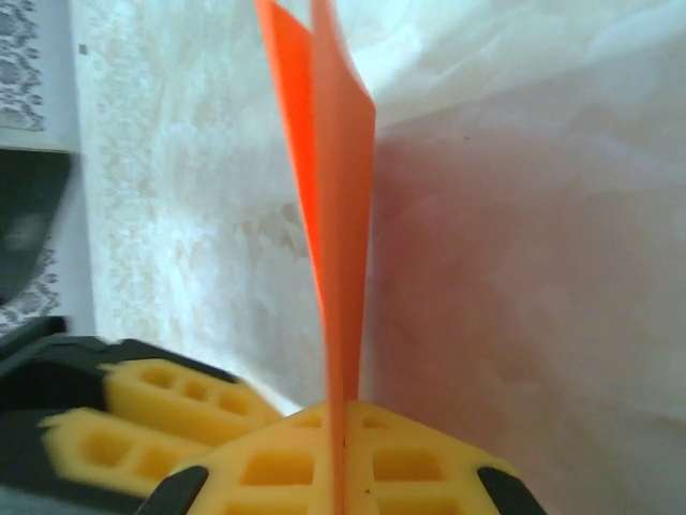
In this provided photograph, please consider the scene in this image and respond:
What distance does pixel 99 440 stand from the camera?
0.095m

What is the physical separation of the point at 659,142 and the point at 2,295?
0.136 m

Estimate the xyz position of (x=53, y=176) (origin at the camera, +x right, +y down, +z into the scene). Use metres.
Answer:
(-0.063, -0.018, 0.090)

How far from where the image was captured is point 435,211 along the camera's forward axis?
104mm

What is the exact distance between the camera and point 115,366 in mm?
120

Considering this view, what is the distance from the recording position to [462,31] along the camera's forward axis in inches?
3.71

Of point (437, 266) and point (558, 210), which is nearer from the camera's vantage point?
point (558, 210)

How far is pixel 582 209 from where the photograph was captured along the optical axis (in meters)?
0.078

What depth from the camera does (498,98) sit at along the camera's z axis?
0.292ft

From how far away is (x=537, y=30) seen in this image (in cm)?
8.2

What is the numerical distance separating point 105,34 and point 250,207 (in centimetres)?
30.8

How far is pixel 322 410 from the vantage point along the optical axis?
3.30 inches

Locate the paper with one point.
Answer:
(340, 215)

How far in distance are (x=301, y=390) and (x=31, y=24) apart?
2.039 ft

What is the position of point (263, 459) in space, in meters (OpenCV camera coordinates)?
(-0.013, 0.033, 0.070)

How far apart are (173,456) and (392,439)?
5.7 cm

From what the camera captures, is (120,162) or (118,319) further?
(118,319)

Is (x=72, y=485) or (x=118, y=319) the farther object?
(x=118, y=319)
